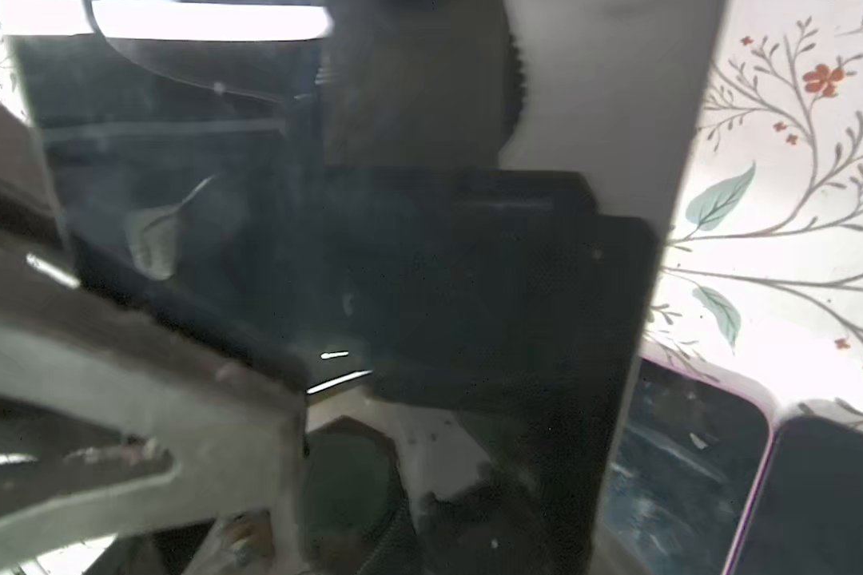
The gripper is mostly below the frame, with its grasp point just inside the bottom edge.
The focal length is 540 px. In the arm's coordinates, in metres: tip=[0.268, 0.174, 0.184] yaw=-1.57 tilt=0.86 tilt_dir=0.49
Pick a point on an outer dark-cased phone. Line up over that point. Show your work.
Outer dark-cased phone: at (360, 63)
Where the gripper would land: (544, 462)
Offset right in the picture ≈ 0.025 m (measured parallel to the ground, though from here the point appears left of the landing spot)
Offset up in the picture ≈ 0.057 m
Picture right, in the arm's axes = (cos(yaw), sin(yaw)) = (cos(-1.57), sin(-1.57)) = (0.001, -1.000)
Picture up, in the arm's axes = (-sin(yaw), cos(yaw)) = (1.000, 0.001)
Move = offset right × picture right + offset up × picture up = 0.025 × (0.001, -1.000) + 0.057 × (1.000, 0.001) = (0.057, -0.025) m
New position = tip + move = (0.268, 0.174) + (0.057, -0.025) = (0.325, 0.149) m
Distance to move = √(0.057² + (-0.025)²) = 0.062 m
Already lined up (within 0.02 m)? 0.062 ≥ 0.02, so no
